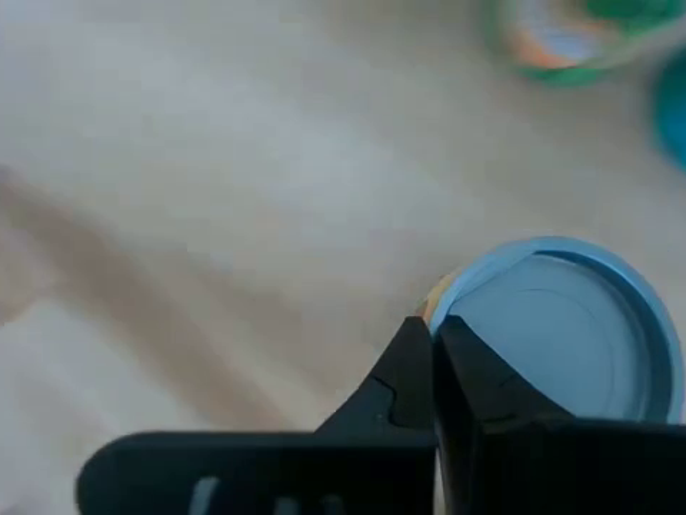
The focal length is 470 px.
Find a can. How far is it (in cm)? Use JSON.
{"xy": [559, 332], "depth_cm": 11.8}
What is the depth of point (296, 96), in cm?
32.3
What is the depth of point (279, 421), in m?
0.299
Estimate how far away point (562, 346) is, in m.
0.118
